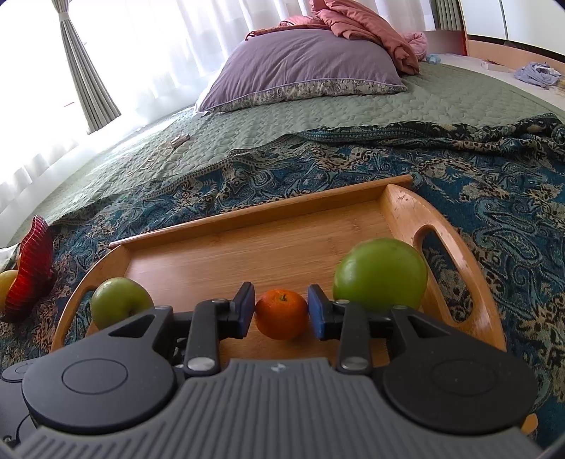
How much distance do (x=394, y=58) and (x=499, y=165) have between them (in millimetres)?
613

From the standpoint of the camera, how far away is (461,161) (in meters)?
0.284

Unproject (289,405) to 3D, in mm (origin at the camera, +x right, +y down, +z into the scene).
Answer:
(2, 36, 44)

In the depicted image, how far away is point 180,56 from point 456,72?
1.442m

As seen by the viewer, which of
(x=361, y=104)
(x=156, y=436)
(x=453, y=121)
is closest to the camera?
(x=156, y=436)

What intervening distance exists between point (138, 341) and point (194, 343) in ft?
0.053

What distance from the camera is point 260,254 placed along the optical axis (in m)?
0.247

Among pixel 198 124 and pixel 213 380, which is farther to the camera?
pixel 198 124

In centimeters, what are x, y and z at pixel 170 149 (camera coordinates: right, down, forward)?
(-32.3, -22.6, 71.1)

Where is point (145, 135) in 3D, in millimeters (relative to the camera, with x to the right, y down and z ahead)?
(-673, -451, 1146)

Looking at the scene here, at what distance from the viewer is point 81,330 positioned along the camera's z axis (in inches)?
8.81

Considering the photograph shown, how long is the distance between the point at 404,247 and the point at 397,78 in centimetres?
68.1

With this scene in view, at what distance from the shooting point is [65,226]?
18.81 inches

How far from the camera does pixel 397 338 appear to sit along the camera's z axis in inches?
2.81

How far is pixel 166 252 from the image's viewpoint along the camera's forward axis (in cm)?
28.9

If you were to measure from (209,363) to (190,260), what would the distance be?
224 mm

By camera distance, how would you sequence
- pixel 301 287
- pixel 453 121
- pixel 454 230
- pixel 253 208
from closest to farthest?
pixel 454 230 → pixel 301 287 → pixel 253 208 → pixel 453 121

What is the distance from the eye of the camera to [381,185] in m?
0.253

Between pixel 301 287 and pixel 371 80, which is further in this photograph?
pixel 371 80

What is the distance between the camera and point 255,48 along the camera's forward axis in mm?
767

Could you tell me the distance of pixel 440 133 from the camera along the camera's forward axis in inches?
12.72

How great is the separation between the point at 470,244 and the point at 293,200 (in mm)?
180

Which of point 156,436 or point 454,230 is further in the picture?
point 454,230
